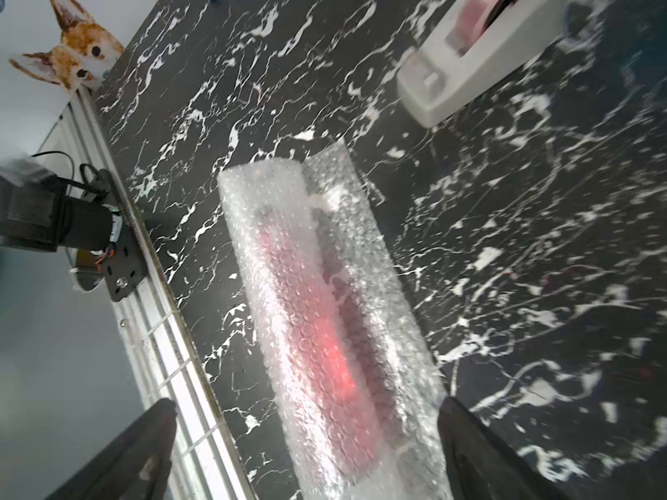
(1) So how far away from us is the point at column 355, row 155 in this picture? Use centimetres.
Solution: 27.9 cm, roughly.
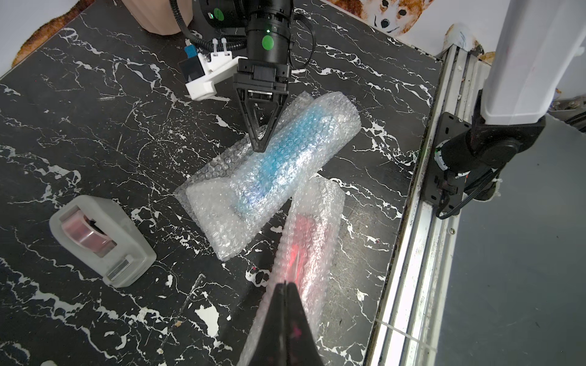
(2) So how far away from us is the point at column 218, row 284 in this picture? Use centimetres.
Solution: 29.3 cm, roughly.
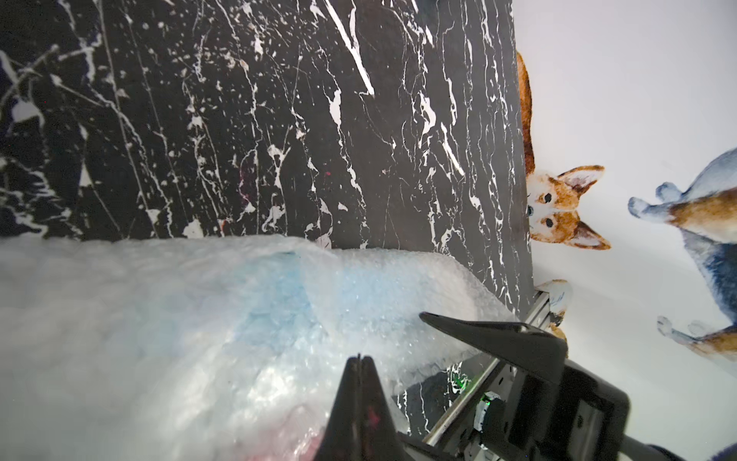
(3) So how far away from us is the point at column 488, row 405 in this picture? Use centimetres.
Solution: 35.9 cm, roughly.
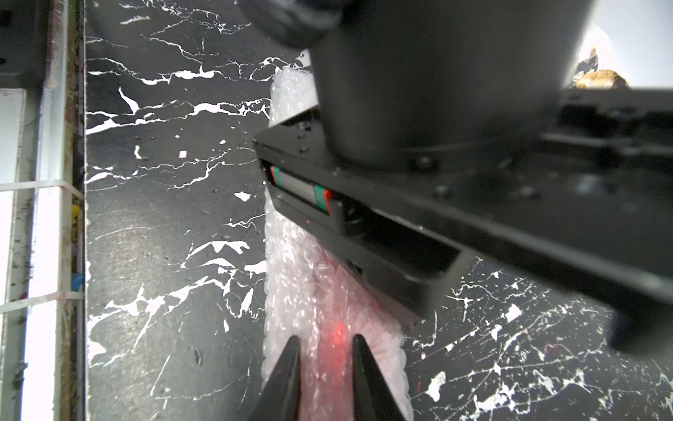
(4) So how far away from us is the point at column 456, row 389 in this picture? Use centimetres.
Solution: 16.5 cm, roughly.
